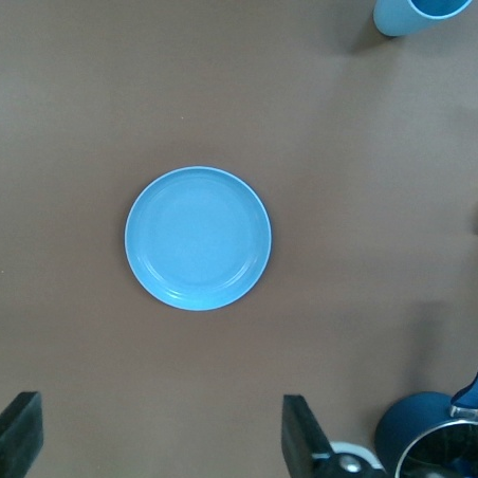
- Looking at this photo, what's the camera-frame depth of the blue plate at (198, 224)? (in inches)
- It's about 22.4 inches away.
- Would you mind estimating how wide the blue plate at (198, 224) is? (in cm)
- It's about 19.9 centimeters across.
